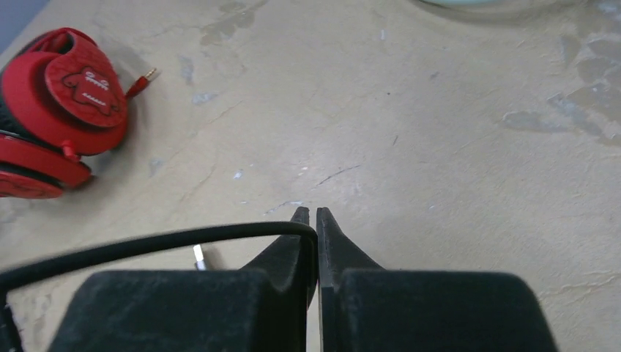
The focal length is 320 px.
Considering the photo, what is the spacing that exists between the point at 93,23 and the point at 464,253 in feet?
1.479

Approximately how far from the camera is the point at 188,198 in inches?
9.88

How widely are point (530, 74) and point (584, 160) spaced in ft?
0.202

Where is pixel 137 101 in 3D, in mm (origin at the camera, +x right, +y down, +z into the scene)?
(-172, -77, 303)

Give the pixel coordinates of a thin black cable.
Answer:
(146, 244)

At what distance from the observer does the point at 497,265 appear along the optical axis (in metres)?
0.172

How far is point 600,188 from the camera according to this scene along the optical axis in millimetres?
167

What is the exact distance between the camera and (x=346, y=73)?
23.8cm

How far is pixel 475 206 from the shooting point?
7.25 inches

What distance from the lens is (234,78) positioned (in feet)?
0.891

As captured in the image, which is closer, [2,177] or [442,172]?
[442,172]

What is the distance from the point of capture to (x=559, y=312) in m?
0.158

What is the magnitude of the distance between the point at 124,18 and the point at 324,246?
0.389 metres

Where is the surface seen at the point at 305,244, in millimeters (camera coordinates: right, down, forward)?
(-4, 19, 98)

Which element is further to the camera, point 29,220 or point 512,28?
point 29,220

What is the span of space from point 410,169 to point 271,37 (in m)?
0.167

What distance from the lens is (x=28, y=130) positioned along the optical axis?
227 millimetres

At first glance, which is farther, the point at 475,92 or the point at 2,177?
the point at 2,177
